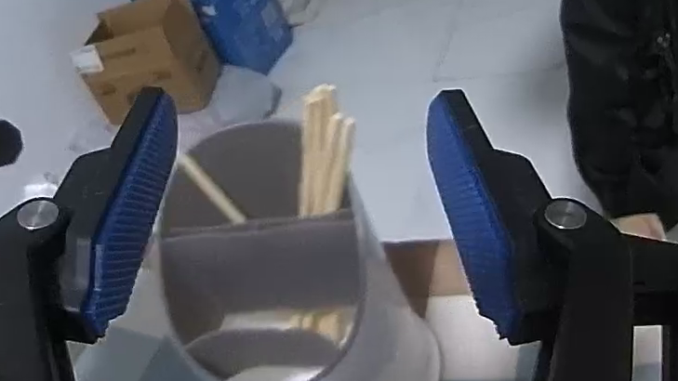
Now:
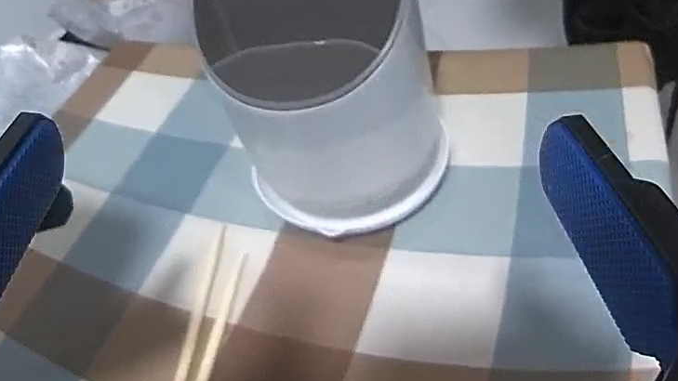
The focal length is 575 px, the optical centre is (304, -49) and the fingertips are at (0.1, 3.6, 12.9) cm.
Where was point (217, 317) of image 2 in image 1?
out of view
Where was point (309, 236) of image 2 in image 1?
out of view
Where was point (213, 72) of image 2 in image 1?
[186, 352]
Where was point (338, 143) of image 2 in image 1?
out of view
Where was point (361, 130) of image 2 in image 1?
out of view
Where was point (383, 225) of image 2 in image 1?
out of view
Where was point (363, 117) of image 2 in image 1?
out of view
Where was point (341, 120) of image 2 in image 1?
out of view
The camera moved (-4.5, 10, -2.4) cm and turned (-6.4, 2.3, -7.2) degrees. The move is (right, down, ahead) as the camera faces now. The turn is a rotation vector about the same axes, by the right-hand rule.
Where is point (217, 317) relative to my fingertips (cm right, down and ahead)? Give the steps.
Match in image 1: out of view, so can't triangulate
Depth ≈ 24.8 cm
Right of the camera ≈ -4.4 cm
Down from the camera ≈ 18.7 cm
Offset = (right, down, depth) - fingertips = (-4.4, 18.7, 24.8) - (0.1, 3.6, 12.9) = (-4.5, 15.1, 11.9) cm
Between the fingers? no
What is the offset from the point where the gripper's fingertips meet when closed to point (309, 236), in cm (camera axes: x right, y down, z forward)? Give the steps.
Match in image 1: out of view, so can't triangulate
Depth ≈ 28.7 cm
Right of the camera ≈ 0.3 cm
Down from the camera ≈ 15.6 cm
Offset = (right, down, depth) - fingertips = (0.3, 15.6, 28.7) - (0.1, 3.6, 12.9) = (0.2, 12.0, 15.8) cm
Between the fingers? no
